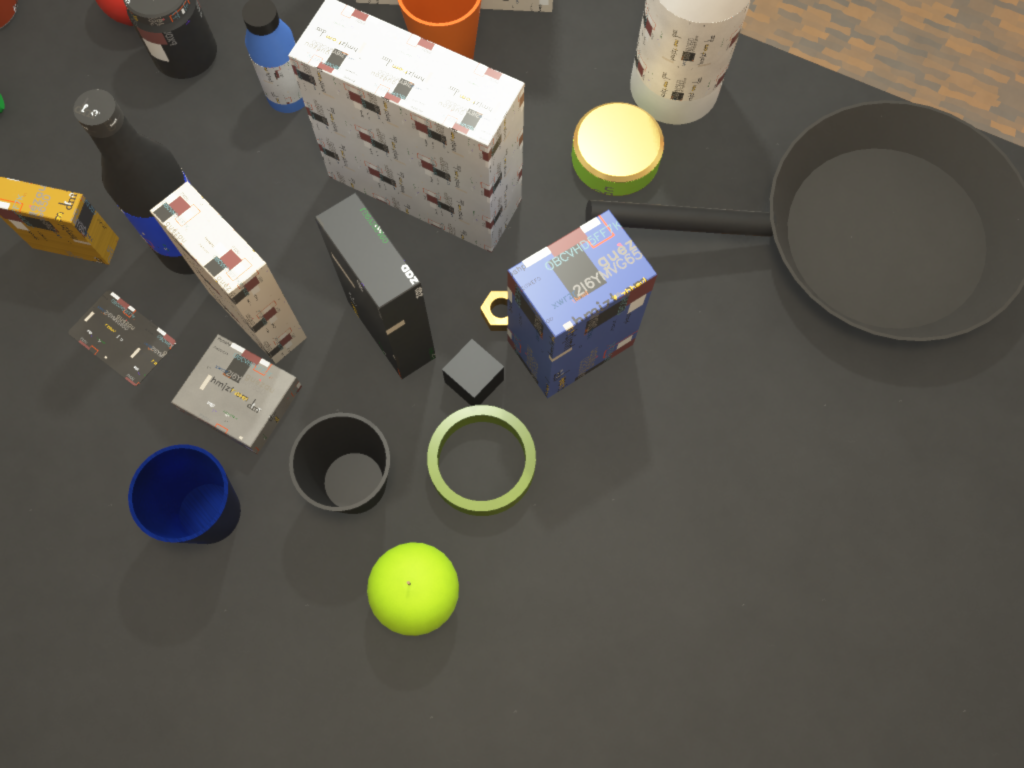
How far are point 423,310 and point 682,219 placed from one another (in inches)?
10.04

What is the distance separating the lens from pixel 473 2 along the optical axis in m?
0.958

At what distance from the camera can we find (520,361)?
92.2cm

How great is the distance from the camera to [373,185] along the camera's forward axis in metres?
0.944

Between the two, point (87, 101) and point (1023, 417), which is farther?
point (1023, 417)

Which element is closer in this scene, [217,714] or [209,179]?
[217,714]

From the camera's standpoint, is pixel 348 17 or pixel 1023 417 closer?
pixel 348 17

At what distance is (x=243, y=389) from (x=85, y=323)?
174 mm

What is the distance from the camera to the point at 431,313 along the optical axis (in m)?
0.935

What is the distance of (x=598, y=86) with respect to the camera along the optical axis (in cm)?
100.9

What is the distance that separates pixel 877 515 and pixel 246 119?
696mm

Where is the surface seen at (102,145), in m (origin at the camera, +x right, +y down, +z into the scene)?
(-0.305, -0.178, 0.758)

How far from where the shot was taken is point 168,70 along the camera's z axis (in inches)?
39.04

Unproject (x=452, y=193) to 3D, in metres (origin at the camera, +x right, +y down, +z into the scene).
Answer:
(-0.051, -0.164, 0.877)

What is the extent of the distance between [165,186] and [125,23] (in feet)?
0.945

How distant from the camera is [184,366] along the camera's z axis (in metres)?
0.919

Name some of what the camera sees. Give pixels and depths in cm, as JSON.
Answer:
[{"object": "box", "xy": [237, 394], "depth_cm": 88.2}, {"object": "bottle", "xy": [272, 55], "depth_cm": 91.3}]

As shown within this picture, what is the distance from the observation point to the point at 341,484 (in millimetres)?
883
